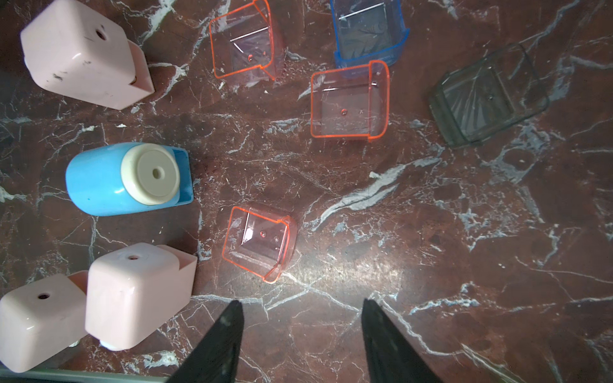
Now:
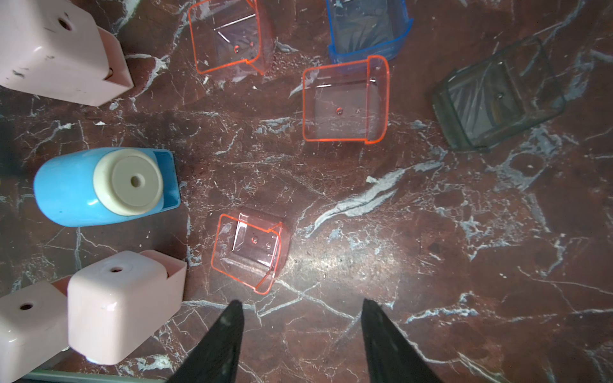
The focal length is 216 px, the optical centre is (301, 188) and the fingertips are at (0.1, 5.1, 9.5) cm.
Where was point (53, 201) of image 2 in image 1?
[83, 189]
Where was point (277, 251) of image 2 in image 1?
[285, 244]
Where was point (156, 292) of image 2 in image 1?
[169, 282]
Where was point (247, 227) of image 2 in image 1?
[256, 221]
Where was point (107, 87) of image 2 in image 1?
[132, 91]
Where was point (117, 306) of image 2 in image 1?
[135, 291]
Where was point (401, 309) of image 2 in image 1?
[404, 301]
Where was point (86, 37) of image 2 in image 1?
[117, 46]
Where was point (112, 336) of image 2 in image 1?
[129, 320]
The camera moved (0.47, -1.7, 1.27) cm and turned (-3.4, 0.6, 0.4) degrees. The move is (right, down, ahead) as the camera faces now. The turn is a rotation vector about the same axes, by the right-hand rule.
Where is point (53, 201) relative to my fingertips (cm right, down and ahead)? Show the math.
Match in image 1: (83, 189)
Lens distortion: small
Without the rotation = (83, 189) rotated by (3.4, -0.6, -0.4) degrees = (78, 178)
Disparity in x = 78 - 53 = 25 px
Pixels from centre = 78 - 301 = -223 px
Depth = (focal length × move right - pixels from centre × move ahead) / disparity = (216 × 0.47 - (-223) × 1.27) / 25 = (101.52 - (-283.21)) / 25 = 384.73 / 25 = 15.4 cm
Right of the camera = (x - centre x) × depth / focal length = (53 - 301) × 15.4 / 216 = -17.7 cm
Down from the camera = (y - centre y) × depth / focal length = (201 - 188) × 15.4 / 216 = 0.9 cm
Offset = (right, down, depth) - fingertips = (-17.7, 0.9, 15.4) - (0.1, 5.1, 9.5) = (-17.8, -4.2, 5.9) cm
Would closing now pinch that exact spot? no
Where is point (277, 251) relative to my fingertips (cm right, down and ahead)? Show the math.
Match in image 1: (285, 244)
Lens distortion: small
Without the rotation = (285, 244) rotated by (3.4, -0.6, -0.4) degrees = (283, 231)
Disparity in y = 231 - 251 = -20 px
Pixels from centre = 231 - 188 = 43 px
Depth = (focal length × move down - pixels from centre × move ahead) / disparity = (216 × (-1.7) - 43 × 1.27) / (-20) = (-367.2 - 54.61) / (-20) = -421.81 / (-20) = 21.1 cm
Right of the camera ≈ -2.3 cm
Down from the camera ≈ 5.7 cm
Offset = (right, down, depth) - fingertips = (-2.3, 5.7, 21.1) - (0.1, 5.1, 9.5) = (-2.4, 0.6, 11.6) cm
Would closing now pinch that exact spot? no
